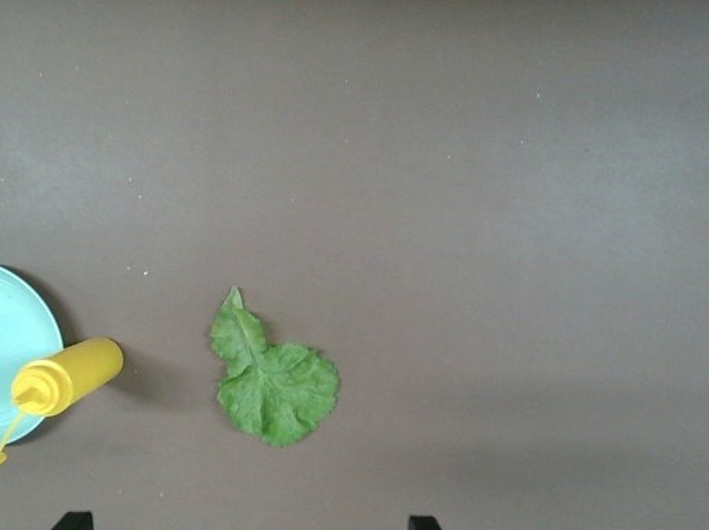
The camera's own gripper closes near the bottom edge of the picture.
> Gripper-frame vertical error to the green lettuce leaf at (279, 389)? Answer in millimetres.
The gripper should go 44 mm down.
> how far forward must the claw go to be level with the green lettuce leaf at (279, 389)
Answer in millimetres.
Estimated 389 mm.
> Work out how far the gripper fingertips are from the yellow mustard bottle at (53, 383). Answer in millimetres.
My estimate: 308 mm.
